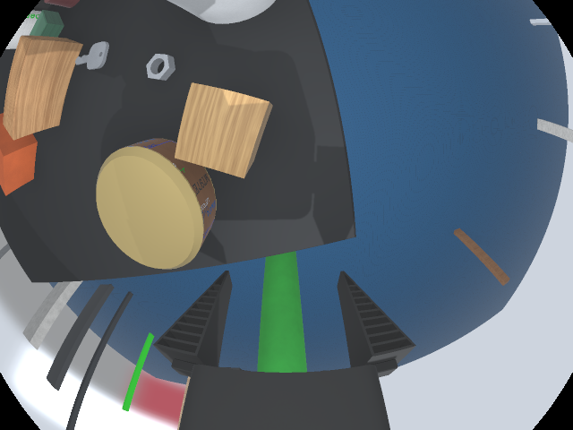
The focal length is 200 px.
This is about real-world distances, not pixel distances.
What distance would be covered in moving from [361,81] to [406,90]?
0.887 ft

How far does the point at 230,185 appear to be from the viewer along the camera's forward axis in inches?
5.03

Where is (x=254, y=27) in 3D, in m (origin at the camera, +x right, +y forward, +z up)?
(-0.018, 0.081, 0.108)

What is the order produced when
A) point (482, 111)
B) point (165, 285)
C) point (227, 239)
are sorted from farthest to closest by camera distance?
point (165, 285)
point (482, 111)
point (227, 239)

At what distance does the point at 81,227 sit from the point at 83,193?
47 millimetres

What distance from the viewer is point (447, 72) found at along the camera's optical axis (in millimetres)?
708

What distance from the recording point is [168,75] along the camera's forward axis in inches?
3.51

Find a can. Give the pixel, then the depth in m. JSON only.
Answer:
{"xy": [155, 203], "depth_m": 0.094}

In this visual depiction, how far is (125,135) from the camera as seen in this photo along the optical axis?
0.346 feet

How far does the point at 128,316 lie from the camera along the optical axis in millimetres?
1748

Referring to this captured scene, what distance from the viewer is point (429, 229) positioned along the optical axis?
3.984 feet

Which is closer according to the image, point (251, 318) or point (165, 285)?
point (165, 285)

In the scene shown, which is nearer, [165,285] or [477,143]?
[477,143]

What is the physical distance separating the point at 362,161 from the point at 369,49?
0.603 m

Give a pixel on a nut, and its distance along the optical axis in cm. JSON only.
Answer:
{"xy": [157, 63], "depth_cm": 8.2}

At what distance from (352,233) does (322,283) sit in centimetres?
136.2

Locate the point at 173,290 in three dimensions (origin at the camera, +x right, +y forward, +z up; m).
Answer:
(-0.952, 1.445, -0.636)

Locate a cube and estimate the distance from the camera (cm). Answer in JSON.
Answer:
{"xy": [221, 129], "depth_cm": 7.8}

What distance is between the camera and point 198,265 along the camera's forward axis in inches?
6.30

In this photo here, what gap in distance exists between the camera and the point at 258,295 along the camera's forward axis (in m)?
1.449
